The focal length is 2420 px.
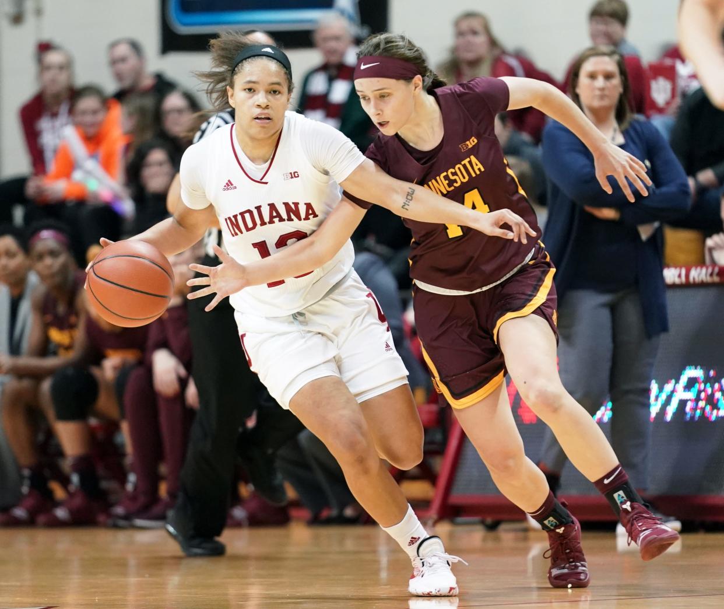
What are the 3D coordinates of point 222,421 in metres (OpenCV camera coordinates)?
(-0.64, 0.54, 11.09)

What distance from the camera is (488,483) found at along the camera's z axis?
13.1 metres

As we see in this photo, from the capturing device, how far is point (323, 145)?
8.70m

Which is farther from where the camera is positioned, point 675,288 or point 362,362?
point 675,288

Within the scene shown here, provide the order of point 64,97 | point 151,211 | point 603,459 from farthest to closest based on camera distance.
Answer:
point 64,97 → point 151,211 → point 603,459

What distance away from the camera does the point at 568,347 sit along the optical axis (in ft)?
38.9

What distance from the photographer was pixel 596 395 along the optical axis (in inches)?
459

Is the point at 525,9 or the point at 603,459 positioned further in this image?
the point at 525,9

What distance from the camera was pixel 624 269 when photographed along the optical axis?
1163 centimetres

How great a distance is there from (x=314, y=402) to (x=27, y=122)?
1332 cm

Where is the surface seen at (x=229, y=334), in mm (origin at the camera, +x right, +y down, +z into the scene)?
(-604, 137, 10992)

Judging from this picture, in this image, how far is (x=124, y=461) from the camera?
17.3m

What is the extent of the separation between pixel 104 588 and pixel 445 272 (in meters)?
1.79

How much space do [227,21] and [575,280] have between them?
34.0ft

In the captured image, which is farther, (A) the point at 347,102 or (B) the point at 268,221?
(A) the point at 347,102

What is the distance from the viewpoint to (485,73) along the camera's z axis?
1698 cm

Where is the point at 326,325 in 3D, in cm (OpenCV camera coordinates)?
(-13, 8, 898)

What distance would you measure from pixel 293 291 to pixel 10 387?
7881 mm

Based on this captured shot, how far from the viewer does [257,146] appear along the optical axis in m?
8.93

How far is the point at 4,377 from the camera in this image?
56.2ft

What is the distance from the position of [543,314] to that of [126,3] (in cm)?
1508

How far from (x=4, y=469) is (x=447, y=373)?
331 inches

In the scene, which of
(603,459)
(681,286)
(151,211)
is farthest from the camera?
(151,211)
